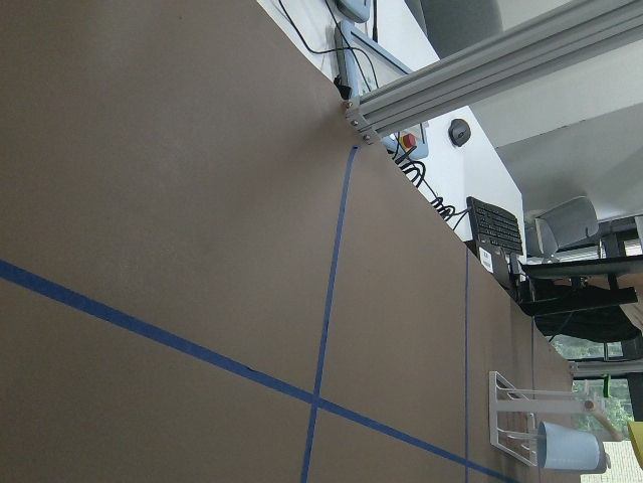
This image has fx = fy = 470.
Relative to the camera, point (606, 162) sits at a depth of 2420 millimeters.
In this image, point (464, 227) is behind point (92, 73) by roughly 889 millimeters.
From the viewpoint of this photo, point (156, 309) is 361 millimeters away.
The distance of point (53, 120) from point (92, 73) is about 55 millimeters.
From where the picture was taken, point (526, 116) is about 2396 millimeters away.
